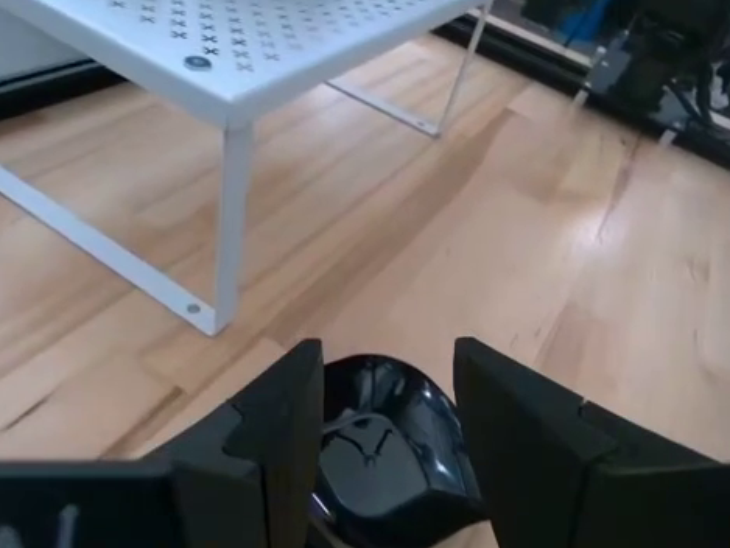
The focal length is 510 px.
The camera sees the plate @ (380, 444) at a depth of 228mm.
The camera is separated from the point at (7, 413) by 209mm.
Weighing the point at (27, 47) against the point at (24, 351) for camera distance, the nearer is the point at (24, 351).
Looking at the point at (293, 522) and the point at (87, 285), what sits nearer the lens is the point at (293, 522).
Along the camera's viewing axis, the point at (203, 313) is 269mm out.
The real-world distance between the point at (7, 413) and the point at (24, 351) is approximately 33mm.
